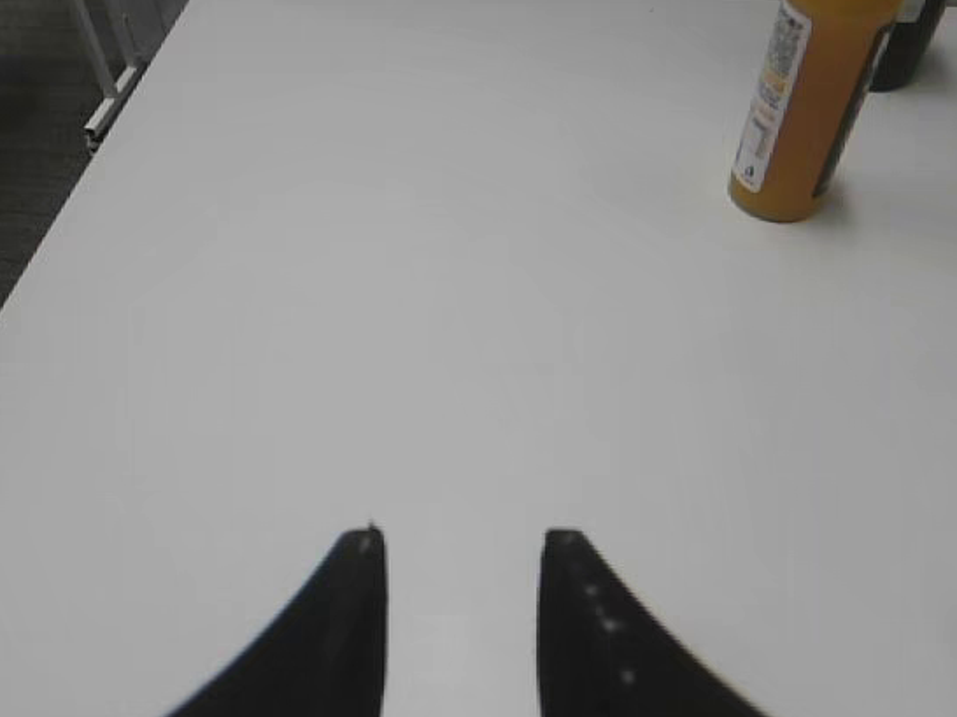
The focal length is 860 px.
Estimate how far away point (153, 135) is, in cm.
58.2
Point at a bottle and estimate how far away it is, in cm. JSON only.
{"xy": [836, 14], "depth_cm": 40.5}
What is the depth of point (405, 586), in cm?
36.7
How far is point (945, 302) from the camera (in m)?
0.448
